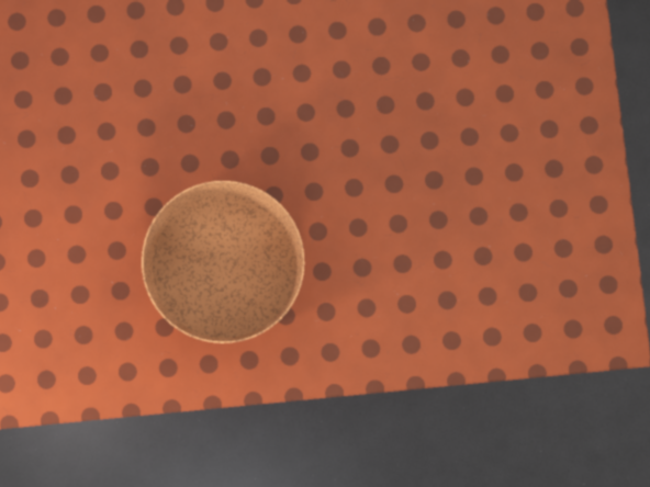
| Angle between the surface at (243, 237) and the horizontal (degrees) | 0 |
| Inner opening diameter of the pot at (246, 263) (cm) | 16.2 |
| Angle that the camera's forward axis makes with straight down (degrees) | 7 |
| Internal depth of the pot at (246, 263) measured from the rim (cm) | 8.1 |
